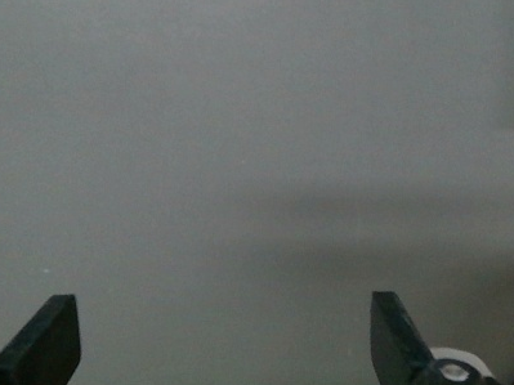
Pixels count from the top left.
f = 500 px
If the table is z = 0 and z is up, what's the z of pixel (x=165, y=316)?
0 cm.

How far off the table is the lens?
57 cm.

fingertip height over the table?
42 cm.

